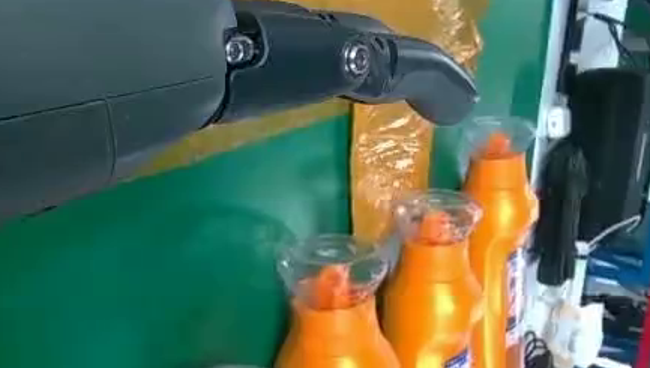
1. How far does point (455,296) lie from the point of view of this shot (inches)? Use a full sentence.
Looking through the camera, point (455,296) is about 18.5 inches away.
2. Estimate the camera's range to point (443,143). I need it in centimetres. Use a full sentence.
The z-distance from the camera to point (443,143) is 55.2 centimetres.
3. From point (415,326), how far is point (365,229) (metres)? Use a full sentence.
The vector from point (415,326) to point (365,229) has a length of 0.083 metres.
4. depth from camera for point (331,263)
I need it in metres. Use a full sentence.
Point (331,263) has a depth from the camera of 0.361 metres.
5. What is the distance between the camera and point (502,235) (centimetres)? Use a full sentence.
The range from the camera to point (502,235) is 58.3 centimetres.
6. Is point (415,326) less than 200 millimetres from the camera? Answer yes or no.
no
